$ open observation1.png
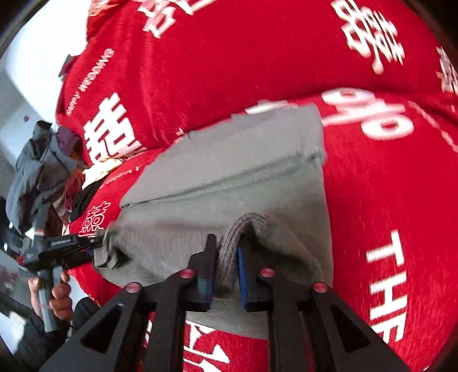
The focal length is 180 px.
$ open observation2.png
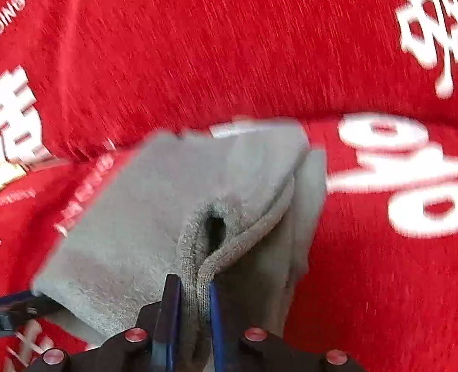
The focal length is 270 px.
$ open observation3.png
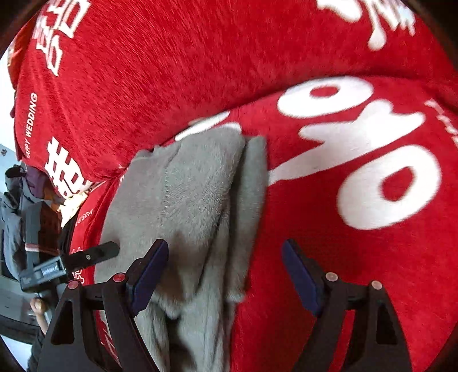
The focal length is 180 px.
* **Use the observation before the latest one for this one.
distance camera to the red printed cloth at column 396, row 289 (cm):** 15.5
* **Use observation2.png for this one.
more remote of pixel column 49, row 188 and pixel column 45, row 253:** pixel column 49, row 188
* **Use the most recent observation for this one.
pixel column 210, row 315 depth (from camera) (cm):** 10.3
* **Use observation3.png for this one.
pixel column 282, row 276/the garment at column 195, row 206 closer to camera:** pixel column 282, row 276
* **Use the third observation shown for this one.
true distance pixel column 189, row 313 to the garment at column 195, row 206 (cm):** 8.4
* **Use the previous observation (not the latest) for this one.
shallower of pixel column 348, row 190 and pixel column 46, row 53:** pixel column 348, row 190
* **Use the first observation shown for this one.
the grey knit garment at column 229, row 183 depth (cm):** 23.9
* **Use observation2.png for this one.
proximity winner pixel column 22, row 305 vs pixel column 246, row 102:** pixel column 22, row 305
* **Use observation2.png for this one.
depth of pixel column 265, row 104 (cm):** 32.6
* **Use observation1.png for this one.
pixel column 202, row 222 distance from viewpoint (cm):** 22.6
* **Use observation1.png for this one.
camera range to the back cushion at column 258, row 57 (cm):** 28.5
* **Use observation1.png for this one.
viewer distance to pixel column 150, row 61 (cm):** 34.1
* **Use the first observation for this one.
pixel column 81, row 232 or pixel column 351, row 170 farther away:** pixel column 81, row 232
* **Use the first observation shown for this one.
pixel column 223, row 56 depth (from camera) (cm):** 29.7
